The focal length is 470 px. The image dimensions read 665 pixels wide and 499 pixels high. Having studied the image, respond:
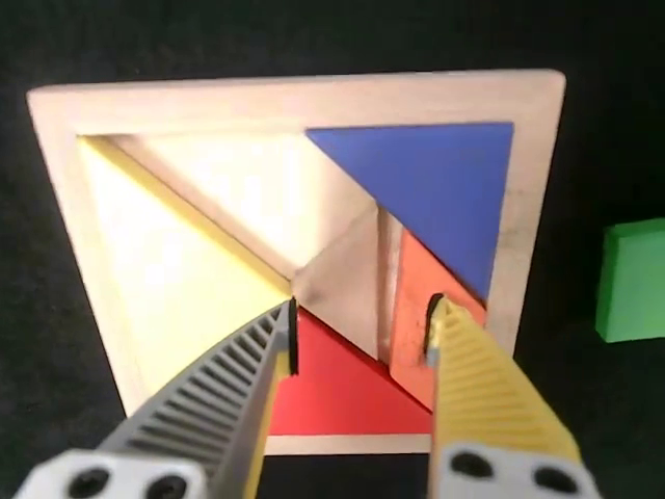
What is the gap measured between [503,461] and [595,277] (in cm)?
8.3

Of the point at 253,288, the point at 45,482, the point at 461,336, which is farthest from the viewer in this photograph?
the point at 253,288

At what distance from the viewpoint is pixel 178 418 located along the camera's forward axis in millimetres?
84

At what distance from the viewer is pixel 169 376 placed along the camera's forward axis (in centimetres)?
15.1

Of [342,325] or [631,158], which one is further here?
[342,325]

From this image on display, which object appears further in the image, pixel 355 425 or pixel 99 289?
pixel 355 425

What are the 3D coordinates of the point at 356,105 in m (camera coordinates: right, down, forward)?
(0.008, -0.032, 0.110)

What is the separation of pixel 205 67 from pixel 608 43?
0.301 ft

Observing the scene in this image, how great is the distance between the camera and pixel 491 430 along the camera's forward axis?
82 millimetres

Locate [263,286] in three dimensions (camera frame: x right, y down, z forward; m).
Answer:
(-0.016, 0.012, 0.133)

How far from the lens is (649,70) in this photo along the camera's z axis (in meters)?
0.108

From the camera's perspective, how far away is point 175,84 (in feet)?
0.367

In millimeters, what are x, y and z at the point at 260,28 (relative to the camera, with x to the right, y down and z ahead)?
(-14, -48, 107)

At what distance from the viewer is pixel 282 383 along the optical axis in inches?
5.87

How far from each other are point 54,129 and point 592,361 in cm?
16.5

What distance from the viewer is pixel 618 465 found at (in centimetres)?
16.8

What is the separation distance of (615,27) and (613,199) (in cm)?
4.2

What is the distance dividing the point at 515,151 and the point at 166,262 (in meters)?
0.095

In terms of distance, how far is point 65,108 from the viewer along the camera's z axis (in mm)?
113

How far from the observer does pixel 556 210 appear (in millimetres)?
125

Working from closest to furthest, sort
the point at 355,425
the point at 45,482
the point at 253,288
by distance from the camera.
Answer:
the point at 45,482 < the point at 253,288 < the point at 355,425

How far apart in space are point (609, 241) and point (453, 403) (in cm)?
7.1

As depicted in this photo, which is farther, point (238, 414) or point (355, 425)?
point (355, 425)
